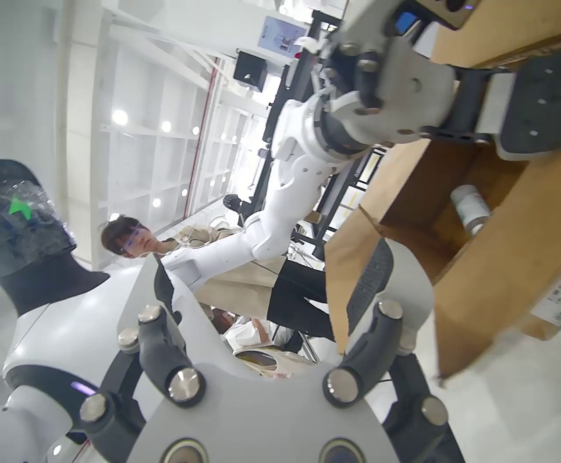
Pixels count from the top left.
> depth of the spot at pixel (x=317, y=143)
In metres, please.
0.205 metres
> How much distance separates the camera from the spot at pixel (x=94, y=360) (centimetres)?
28.2 centimetres
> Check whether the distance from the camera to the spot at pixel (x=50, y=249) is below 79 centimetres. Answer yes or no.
yes
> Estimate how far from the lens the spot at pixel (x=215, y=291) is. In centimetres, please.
100.4 centimetres
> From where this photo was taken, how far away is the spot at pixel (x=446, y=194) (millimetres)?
320 millimetres
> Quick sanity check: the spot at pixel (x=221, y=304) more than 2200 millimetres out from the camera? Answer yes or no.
no
